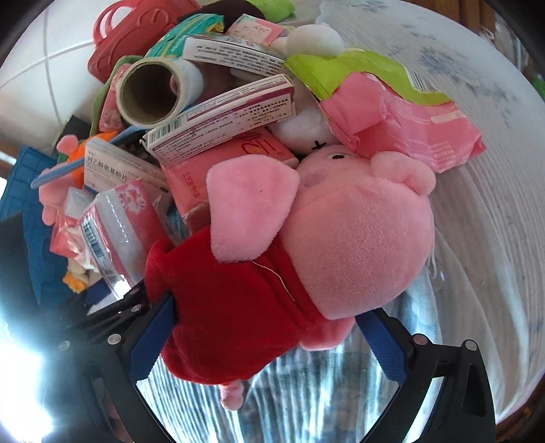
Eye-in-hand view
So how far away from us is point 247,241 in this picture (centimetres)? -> 7.9
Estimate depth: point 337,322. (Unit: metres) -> 0.122
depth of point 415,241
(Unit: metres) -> 0.072
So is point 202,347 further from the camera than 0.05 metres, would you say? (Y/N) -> Y.
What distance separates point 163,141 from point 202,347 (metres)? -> 0.122
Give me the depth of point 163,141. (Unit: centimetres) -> 11.1
